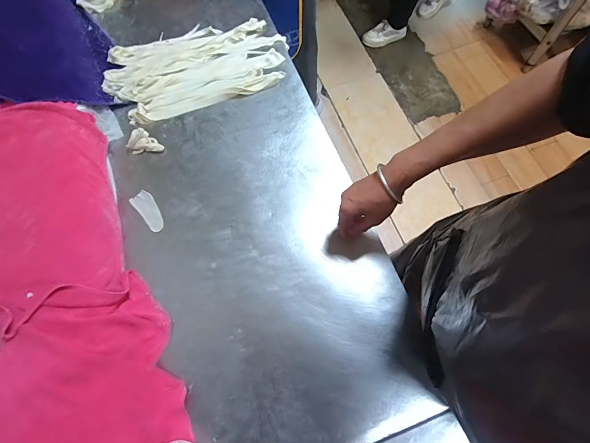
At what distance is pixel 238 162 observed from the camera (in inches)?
25.23

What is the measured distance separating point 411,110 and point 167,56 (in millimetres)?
1356

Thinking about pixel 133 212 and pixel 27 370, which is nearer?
pixel 27 370

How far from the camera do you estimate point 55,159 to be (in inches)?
22.20

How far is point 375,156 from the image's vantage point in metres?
1.60

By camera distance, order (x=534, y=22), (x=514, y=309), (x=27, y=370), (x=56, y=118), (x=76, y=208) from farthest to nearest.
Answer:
1. (x=534, y=22)
2. (x=56, y=118)
3. (x=76, y=208)
4. (x=27, y=370)
5. (x=514, y=309)

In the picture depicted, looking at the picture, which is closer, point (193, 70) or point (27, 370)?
point (27, 370)

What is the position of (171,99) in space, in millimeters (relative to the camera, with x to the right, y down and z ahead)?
(-261, -257, 683)

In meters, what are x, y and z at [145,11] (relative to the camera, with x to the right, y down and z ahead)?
(-0.365, -0.511, 0.787)

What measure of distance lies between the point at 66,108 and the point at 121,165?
0.470ft

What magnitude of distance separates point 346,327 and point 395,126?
4.560 ft

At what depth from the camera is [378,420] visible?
48.9cm

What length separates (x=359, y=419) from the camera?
1.606ft

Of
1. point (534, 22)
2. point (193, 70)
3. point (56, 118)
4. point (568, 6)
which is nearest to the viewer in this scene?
point (56, 118)

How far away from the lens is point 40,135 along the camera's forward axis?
57.5 cm

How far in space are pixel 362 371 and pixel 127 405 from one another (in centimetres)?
34.7

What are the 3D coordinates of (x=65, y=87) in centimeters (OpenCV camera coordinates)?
(-47.2, -27.5, 66.5)

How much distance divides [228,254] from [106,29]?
25.27 inches

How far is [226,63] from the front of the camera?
2.345 ft

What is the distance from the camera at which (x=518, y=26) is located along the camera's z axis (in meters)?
1.79

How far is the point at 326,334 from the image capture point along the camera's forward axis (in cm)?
52.5

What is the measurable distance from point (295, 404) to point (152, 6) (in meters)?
0.94

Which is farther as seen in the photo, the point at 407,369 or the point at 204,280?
the point at 204,280
